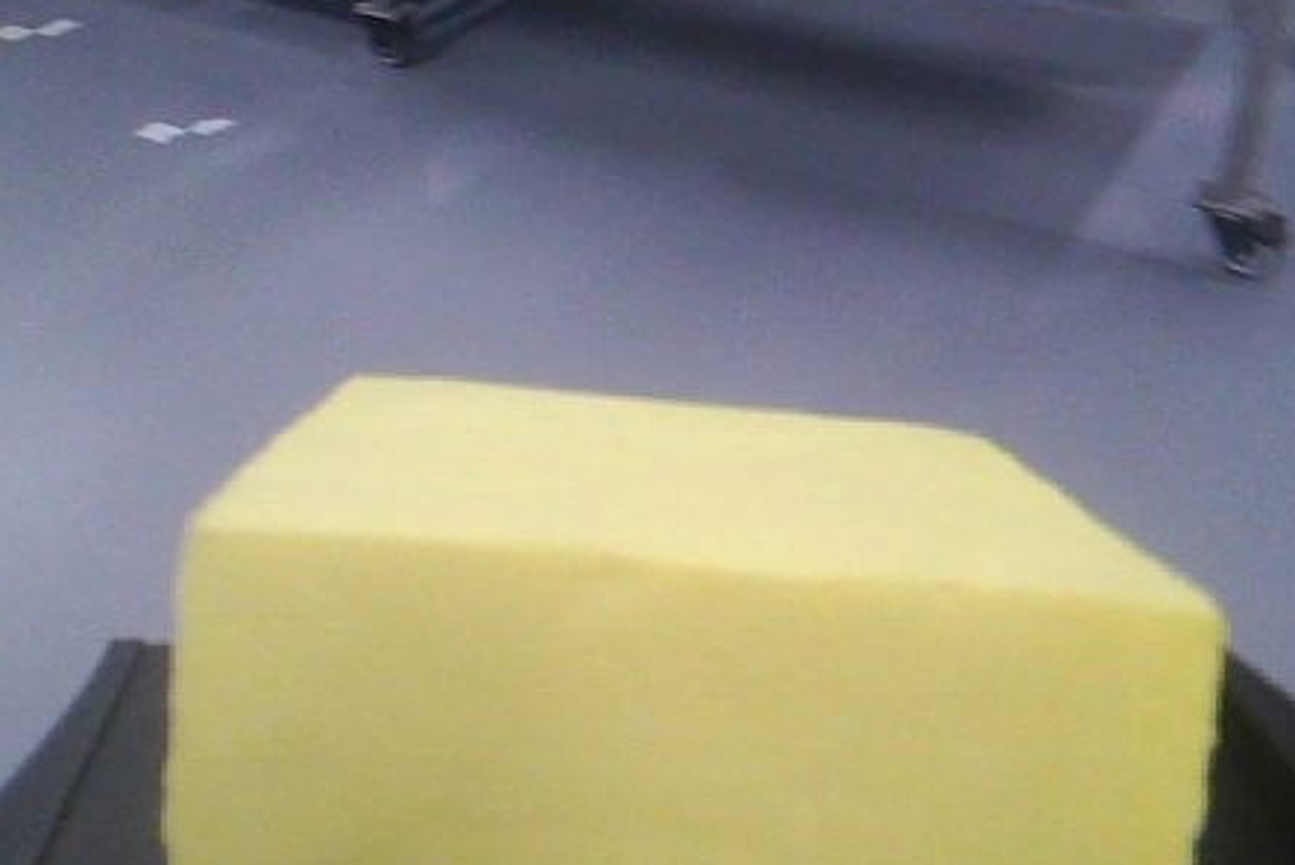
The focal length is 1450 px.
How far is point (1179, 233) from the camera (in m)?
1.97
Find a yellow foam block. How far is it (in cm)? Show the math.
Pixel: (684, 740)
Edges: (171, 734), (1214, 734)
Span in the image = 1214 - 171 = 1043 px
True span ≈ 6.0 cm
Depth = focal length × true span / span in the image = 1450 × 6.0 / 1043 = 8.3 cm
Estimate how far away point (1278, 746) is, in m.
0.10
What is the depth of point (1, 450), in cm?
172.2
